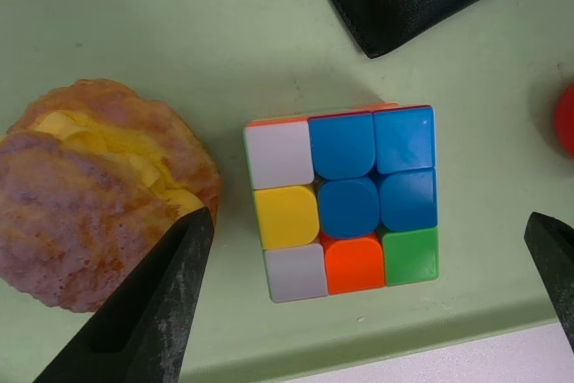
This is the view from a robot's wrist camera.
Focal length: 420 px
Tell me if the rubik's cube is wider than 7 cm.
no

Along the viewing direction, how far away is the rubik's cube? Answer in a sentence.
It's 12.8 cm away.

